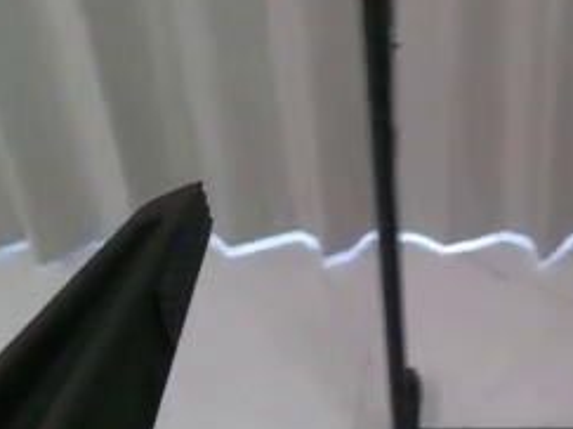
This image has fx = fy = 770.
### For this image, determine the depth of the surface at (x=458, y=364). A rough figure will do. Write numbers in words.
four feet

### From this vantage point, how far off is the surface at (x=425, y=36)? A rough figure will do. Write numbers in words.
four feet

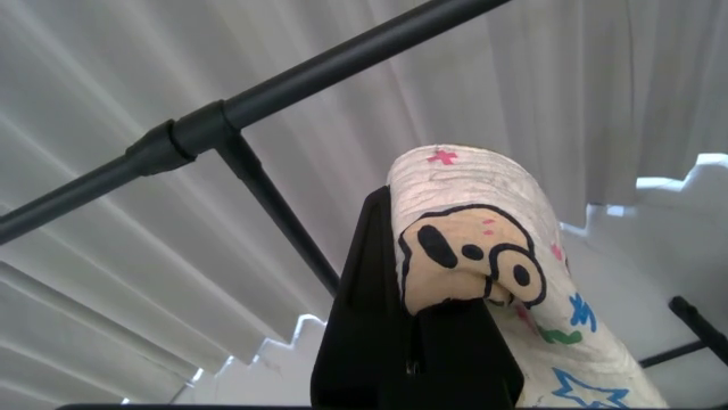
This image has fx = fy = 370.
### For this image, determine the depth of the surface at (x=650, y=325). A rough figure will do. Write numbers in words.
three feet

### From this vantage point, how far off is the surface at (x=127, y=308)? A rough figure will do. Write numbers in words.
four feet

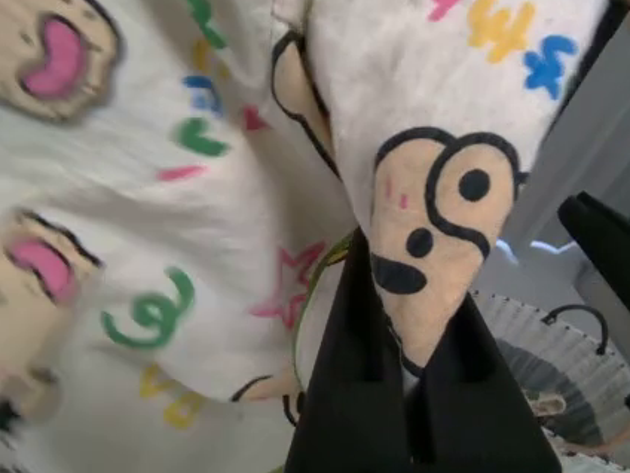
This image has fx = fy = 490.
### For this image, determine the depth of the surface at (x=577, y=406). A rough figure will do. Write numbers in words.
four feet

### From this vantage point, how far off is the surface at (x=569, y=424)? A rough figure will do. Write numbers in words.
four feet

